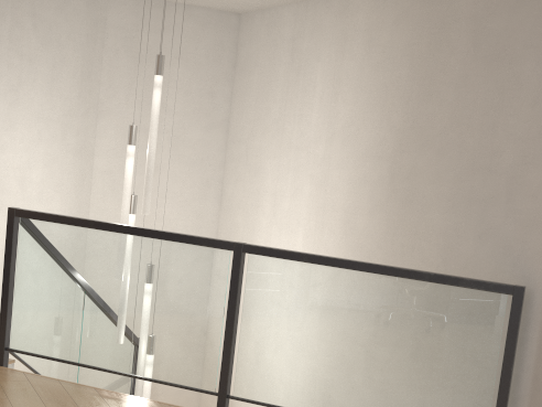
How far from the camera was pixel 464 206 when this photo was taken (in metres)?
5.61

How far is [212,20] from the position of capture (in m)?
8.96

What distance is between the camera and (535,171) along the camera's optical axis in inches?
199

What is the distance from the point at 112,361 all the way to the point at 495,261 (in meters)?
2.32

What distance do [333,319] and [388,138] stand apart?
1.61 meters

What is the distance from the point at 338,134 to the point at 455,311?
92.0 inches

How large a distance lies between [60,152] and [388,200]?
3.10m

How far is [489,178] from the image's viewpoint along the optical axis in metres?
5.42

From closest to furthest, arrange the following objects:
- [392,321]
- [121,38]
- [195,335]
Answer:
[392,321] < [195,335] < [121,38]

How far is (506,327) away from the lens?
5.16 m

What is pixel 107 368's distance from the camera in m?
5.85

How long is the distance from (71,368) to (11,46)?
8.02 ft

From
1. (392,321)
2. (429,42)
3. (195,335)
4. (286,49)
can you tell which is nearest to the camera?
(392,321)

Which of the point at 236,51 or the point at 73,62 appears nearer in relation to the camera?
the point at 73,62

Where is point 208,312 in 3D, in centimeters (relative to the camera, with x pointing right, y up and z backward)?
(-36, -63, -559)

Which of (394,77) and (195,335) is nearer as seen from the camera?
(195,335)

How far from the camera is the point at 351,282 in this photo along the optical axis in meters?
5.28

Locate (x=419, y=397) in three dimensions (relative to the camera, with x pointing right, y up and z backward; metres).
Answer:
(0.79, -1.04, -5.15)

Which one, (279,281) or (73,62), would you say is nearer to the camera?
(279,281)

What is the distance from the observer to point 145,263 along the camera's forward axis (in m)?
5.74

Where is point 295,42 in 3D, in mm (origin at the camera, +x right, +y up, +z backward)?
(198, 1274, -7912)

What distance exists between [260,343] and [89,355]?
3.70 feet

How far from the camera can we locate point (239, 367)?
5.53 meters
